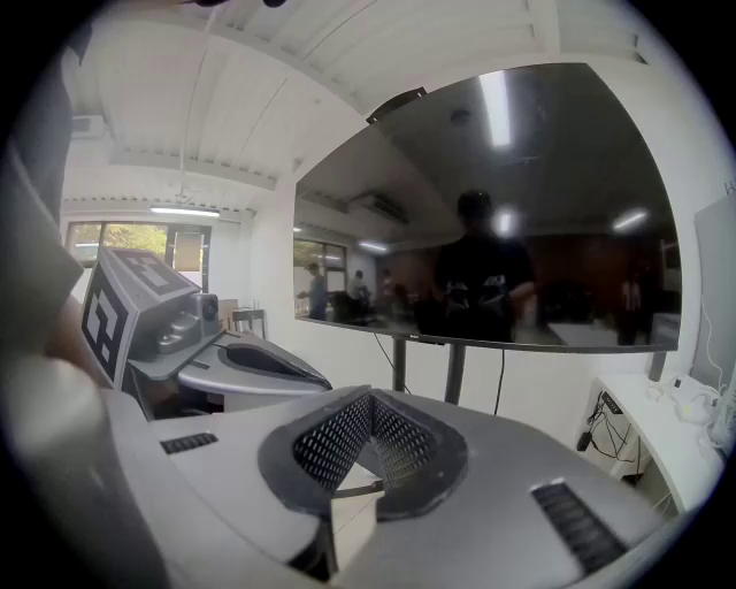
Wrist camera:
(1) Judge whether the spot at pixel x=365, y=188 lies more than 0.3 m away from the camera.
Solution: Yep.
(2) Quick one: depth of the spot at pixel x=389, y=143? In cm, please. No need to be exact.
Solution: Approx. 43 cm.
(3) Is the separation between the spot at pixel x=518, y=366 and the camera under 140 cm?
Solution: Yep.
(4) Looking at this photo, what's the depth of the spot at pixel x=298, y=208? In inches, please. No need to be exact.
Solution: Approx. 30 in.
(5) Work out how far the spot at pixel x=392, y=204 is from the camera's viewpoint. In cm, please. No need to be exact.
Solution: Approx. 44 cm.
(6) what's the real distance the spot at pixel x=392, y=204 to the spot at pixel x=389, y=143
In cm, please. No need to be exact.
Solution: Approx. 22 cm.
